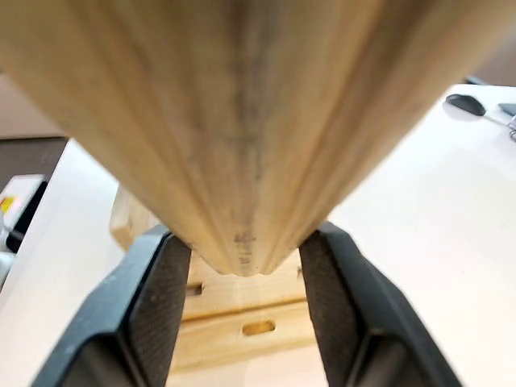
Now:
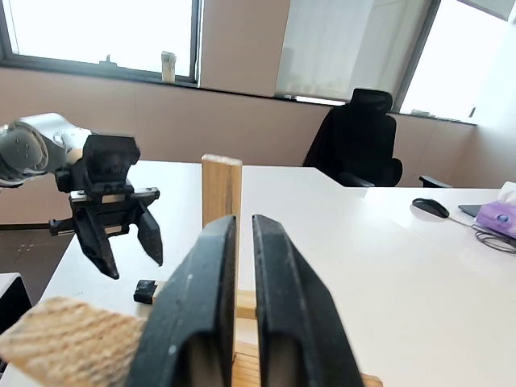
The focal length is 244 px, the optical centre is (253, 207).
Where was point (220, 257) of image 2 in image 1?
on the gripper
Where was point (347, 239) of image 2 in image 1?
hidden
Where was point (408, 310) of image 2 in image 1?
[416, 200]
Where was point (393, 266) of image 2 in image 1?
[410, 161]
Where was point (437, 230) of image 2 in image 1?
[468, 128]
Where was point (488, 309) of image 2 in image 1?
[502, 202]
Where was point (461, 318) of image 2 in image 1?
[471, 209]
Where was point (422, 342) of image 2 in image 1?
[425, 226]
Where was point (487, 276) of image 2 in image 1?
[510, 173]
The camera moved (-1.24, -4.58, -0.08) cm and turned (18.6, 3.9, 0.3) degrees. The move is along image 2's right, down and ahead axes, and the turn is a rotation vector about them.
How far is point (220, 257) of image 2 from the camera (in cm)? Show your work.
Match in image 1: it moves with the camera, so can't triangulate
Depth ≈ 6.9 cm
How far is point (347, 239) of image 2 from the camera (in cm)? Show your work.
Match in image 1: hidden, so can't triangulate
Depth ≈ 51.4 cm
